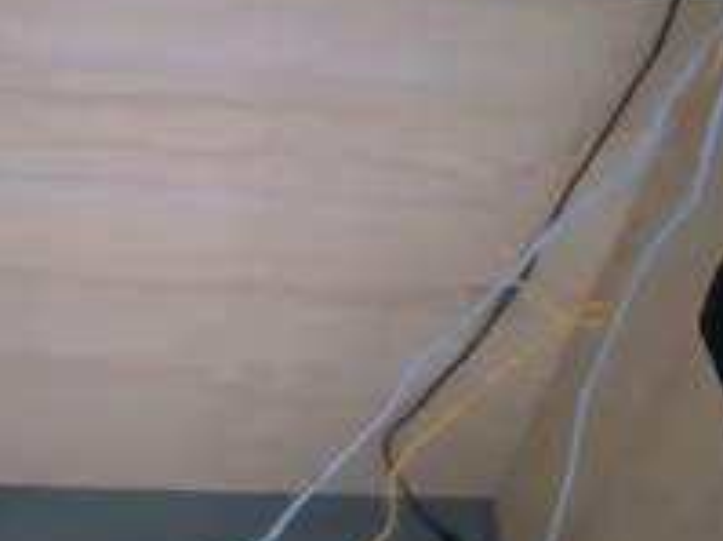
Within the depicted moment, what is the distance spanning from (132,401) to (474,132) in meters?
0.437

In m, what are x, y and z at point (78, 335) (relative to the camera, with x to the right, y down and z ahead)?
(-0.266, 0.065, 1.131)

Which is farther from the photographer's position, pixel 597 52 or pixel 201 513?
pixel 201 513

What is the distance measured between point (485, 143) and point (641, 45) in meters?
0.139

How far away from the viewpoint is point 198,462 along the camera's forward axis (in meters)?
1.291

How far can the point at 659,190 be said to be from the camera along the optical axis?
1053 mm

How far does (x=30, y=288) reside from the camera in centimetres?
108.1

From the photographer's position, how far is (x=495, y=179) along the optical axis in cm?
106.5

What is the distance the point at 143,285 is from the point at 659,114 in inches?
17.89

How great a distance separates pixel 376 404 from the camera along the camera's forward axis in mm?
1252

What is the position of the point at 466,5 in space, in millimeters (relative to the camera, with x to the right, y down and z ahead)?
(76, -194, 945)

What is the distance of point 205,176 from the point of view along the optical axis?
1.020m

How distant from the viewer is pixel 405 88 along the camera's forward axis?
3.243ft

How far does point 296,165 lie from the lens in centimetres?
102.7

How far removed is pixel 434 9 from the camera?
94.2 centimetres

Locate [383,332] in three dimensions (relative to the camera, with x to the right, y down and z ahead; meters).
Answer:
(0.019, 0.063, 1.178)

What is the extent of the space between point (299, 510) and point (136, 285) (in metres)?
0.361

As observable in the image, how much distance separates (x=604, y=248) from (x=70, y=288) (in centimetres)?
47.4

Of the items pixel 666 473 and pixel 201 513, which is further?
pixel 201 513

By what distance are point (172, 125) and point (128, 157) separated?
0.161ft
